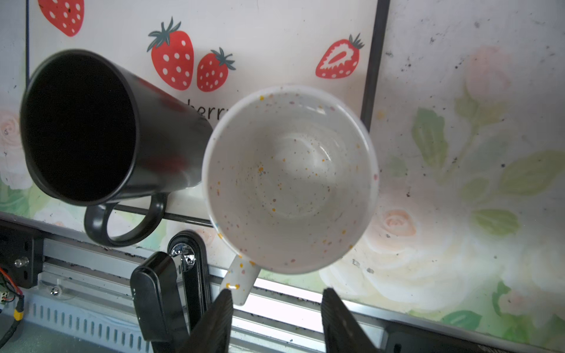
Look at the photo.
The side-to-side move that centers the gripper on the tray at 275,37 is 2 millimeters right.
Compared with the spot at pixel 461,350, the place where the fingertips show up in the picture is higher.
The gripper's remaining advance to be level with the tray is 162 millimeters.
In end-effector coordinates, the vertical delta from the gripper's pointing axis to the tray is 121 millimeters up.
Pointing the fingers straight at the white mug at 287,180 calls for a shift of 12 millimeters right and 9 millimeters up.
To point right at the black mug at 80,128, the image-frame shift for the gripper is up.
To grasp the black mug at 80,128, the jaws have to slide left.
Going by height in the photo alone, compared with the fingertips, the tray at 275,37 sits higher.
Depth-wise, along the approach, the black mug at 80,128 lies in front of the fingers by 83 millimeters.
